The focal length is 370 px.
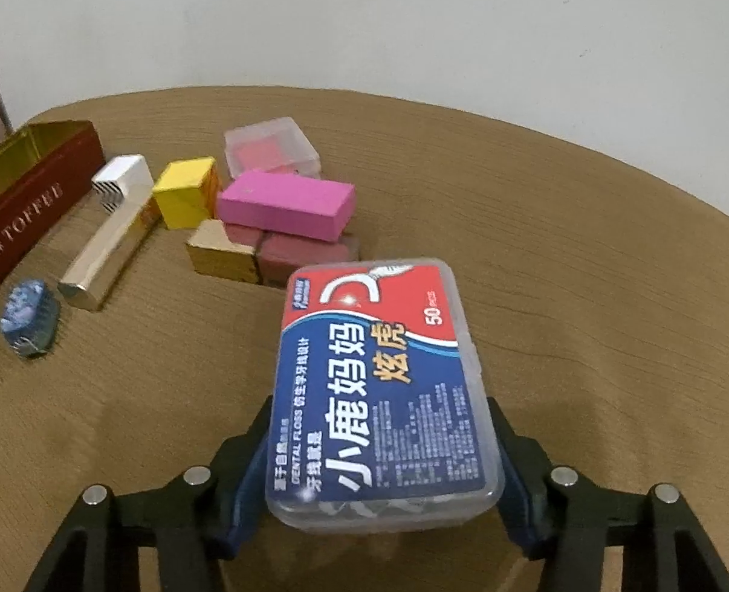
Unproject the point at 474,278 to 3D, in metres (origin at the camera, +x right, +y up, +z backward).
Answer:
(0.050, 0.008, -0.162)

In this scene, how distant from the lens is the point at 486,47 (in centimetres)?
24.1

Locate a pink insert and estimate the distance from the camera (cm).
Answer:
[272,154], 18.7 cm

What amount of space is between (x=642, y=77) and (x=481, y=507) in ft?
1.09

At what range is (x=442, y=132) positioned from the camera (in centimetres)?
25.2

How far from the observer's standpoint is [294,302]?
3.80 inches

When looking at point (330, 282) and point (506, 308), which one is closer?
point (330, 282)

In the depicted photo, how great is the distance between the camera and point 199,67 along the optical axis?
333mm

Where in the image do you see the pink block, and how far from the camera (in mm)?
(287, 203), 134 mm

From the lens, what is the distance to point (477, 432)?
73 mm

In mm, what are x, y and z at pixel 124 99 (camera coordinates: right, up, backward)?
(-305, 246, -344)

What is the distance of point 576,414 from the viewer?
120 millimetres

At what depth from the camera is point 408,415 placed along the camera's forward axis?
0.249 ft

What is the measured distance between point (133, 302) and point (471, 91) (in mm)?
298

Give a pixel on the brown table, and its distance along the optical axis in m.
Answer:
[628, 308], 0.152 m

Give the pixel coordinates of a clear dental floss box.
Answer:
[381, 387]

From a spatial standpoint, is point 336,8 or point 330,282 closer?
point 330,282

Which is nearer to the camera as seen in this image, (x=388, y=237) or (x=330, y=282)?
(x=330, y=282)

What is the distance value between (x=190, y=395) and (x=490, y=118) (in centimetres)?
29.9

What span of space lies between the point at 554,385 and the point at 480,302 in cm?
4.8

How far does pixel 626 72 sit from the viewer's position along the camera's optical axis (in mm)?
202
